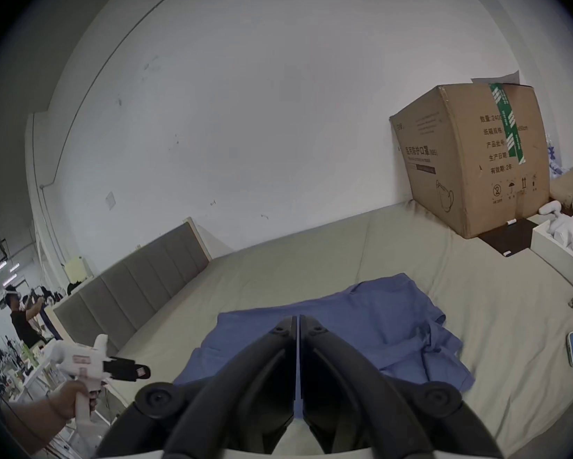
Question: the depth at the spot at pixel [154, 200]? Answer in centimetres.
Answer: 147.9 cm

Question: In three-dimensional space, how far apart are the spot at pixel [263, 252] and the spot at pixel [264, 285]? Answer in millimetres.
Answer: 380 mm

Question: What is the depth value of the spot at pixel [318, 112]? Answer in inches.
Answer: 39.2 in

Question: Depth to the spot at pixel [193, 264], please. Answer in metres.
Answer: 1.310 m

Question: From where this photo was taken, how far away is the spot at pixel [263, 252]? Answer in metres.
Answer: 1.135 m

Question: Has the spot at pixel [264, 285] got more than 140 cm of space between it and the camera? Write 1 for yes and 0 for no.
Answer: 0

